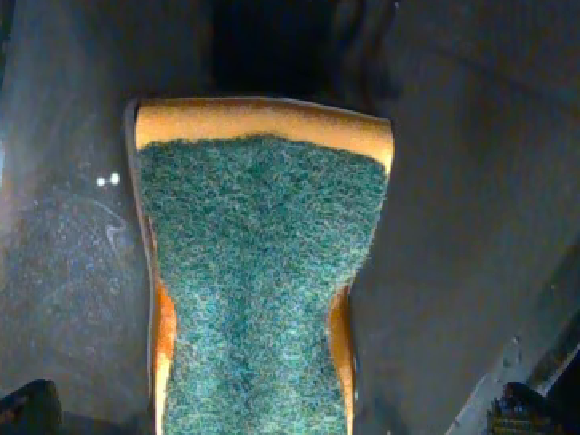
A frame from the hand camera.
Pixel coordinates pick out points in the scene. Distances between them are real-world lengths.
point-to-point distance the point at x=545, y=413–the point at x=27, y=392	8 cm.
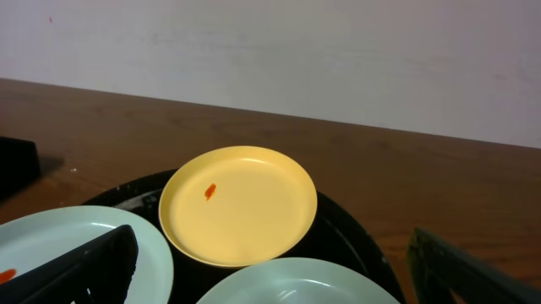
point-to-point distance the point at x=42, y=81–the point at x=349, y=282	90 cm.
